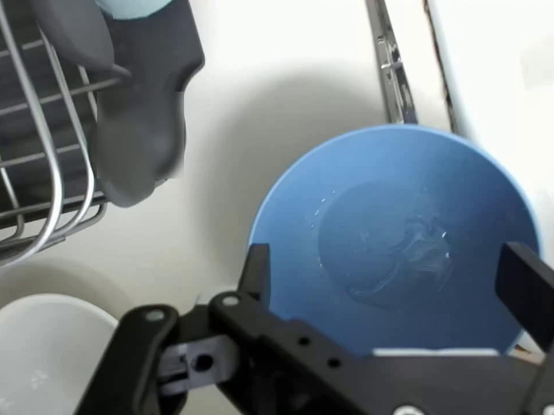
- how far away is the white bowl at pixel 45,351 from the camera in this shot
- Looks like 345 millimetres.
- please estimate depth for point 49,368
- Point 49,368 sits about 350 millimetres away.
- Measure the dish rack at pixel 19,115 to the white bowl at pixel 45,351, straight line.
- About 186 millimetres.
- How far away from the viewer does the dish rack at pixel 19,115 sit?
- It's roughly 278 millimetres from the lens.
- How much is the distance from point 453,83 to point 49,368?
- Around 370 millimetres, point to point.
- Estimate the distance between the camera and point 8,213.
- 280 millimetres, roughly.
